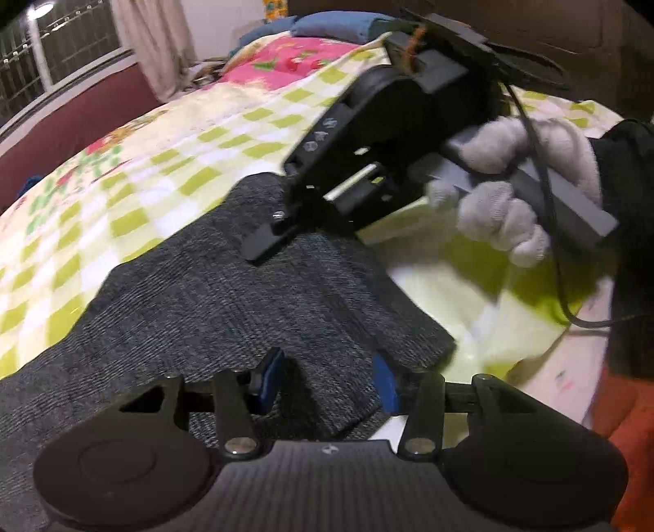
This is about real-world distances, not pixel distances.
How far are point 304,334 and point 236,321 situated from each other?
0.147ft

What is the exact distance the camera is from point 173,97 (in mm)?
1537

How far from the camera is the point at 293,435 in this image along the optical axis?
0.473ft

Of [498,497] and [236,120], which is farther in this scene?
[236,120]

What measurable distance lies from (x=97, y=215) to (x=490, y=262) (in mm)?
516

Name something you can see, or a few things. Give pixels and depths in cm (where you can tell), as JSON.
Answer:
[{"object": "bed", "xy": [135, 172], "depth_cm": 45.2}, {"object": "black cable", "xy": [551, 228]}]

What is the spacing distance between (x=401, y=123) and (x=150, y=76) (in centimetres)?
216.2

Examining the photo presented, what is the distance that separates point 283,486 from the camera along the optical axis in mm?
48

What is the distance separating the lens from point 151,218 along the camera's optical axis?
12.73 inches

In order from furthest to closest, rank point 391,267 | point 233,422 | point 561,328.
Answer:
point 391,267 > point 561,328 > point 233,422

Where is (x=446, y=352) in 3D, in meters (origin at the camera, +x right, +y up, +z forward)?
(0.068, -0.040, 0.167)

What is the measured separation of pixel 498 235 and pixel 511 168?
3.5 centimetres

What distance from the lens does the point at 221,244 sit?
0.210m

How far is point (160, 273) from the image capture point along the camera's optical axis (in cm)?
20.2

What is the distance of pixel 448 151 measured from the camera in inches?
5.40

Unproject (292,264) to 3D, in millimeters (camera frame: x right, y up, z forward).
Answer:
(-24, 13, 196)

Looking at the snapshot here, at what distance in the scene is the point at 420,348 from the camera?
0.164m

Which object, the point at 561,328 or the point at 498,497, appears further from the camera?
the point at 561,328
